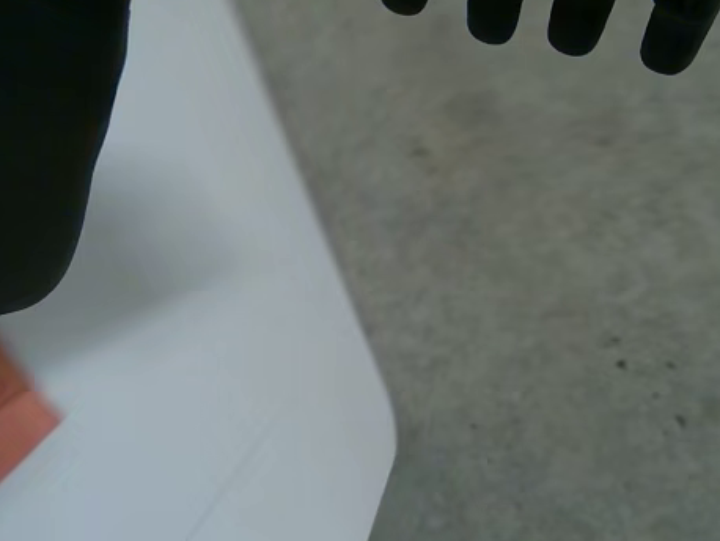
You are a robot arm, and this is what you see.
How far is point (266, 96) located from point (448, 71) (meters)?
0.156 meters

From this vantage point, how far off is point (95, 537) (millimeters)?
221 millimeters

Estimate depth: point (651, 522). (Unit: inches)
22.1 inches

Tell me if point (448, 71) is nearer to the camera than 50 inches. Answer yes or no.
yes

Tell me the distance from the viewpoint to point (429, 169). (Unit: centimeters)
52.5 centimeters

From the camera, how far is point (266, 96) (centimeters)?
53.2 centimeters

